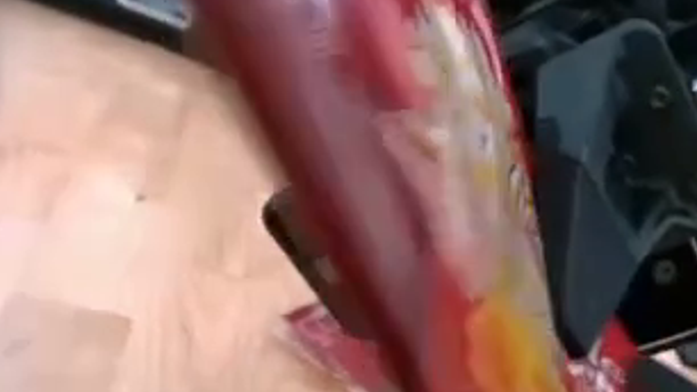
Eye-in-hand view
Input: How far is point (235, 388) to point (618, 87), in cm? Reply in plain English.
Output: The actual distance between point (235, 388) and point (618, 87) is close to 22.5 centimeters.
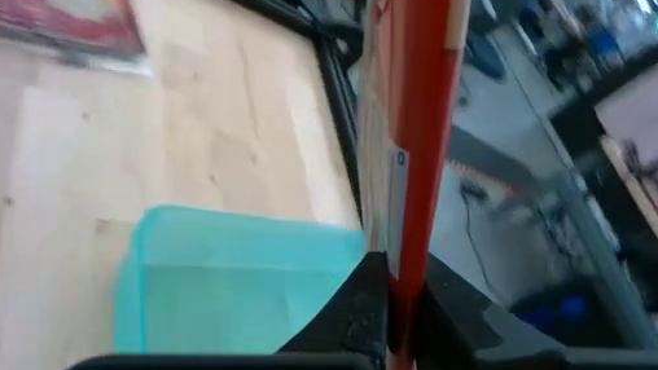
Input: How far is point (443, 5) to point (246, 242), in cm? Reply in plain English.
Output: The actual distance between point (443, 5) and point (246, 242) is close to 27.2 centimeters.
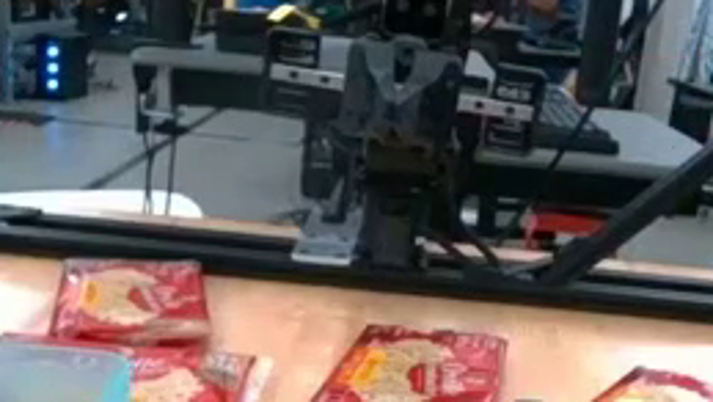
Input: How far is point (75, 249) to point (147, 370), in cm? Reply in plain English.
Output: The actual distance between point (75, 249) and point (147, 370) is close to 26.6 centimeters.
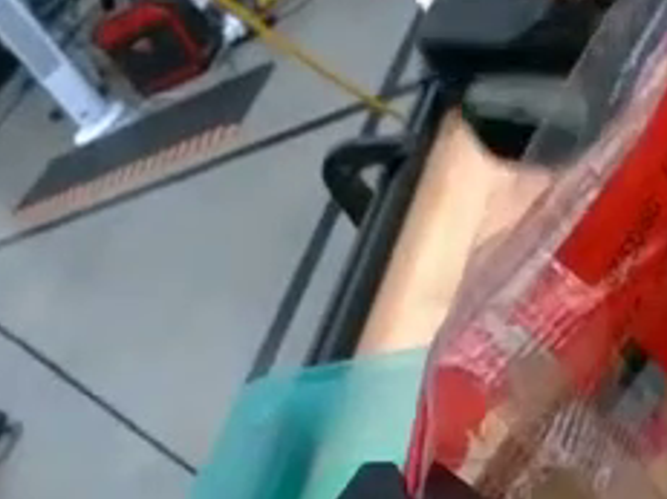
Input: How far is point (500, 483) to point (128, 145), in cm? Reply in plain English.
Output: The actual distance between point (500, 483) and point (128, 145) is close to 425.5 centimeters.
